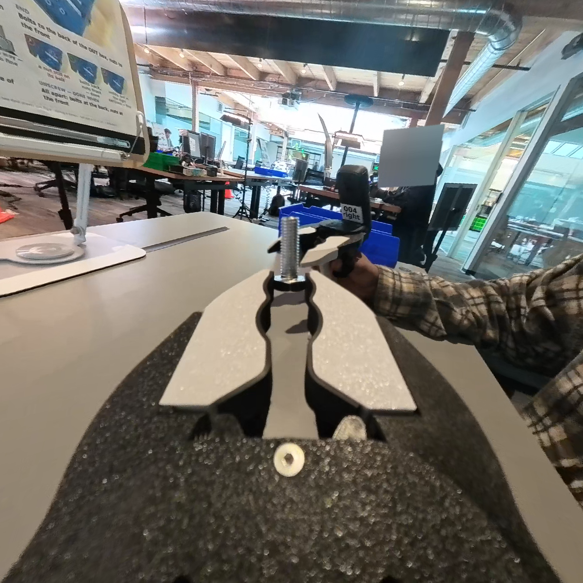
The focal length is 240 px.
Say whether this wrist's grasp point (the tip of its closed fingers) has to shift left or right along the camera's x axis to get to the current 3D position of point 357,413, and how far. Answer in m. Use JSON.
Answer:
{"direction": "right", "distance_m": 0.018}

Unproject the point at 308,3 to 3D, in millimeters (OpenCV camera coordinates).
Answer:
(208, -3425, 2912)

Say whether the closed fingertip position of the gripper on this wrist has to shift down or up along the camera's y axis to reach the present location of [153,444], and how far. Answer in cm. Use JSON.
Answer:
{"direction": "down", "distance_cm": 4.4}

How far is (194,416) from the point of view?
6.0cm

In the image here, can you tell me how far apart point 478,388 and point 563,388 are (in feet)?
0.278

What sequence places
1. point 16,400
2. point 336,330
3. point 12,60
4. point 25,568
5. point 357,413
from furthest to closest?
point 12,60 → point 16,400 → point 336,330 → point 357,413 → point 25,568

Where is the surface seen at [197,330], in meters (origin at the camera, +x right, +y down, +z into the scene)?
(-0.033, 0.014, 0.085)

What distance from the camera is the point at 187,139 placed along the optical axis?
3.113 m

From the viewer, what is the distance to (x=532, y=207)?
9.533ft

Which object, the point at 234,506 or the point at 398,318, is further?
the point at 398,318

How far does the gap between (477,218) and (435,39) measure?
2.689 metres

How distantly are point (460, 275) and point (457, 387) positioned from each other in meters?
4.121

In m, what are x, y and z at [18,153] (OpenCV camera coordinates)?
(-0.312, -0.158, 0.280)

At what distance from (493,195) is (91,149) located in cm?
538.6

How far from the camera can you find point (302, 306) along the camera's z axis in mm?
385

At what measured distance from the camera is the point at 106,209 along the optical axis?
3.292 m

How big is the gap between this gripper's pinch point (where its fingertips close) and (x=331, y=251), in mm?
178

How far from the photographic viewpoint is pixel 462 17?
2588 millimetres

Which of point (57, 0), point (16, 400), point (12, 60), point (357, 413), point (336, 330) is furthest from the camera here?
point (57, 0)

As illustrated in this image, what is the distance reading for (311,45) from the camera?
3.488m

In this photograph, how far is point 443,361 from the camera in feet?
1.064

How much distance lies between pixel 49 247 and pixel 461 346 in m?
0.641

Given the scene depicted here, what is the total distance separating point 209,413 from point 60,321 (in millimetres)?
295

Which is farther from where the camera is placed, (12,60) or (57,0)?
(57,0)

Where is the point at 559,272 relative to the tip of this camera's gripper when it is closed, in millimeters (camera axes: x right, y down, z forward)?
(365, -16, 189)

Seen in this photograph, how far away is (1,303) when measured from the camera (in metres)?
0.264

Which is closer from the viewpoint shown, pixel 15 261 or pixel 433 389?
pixel 433 389
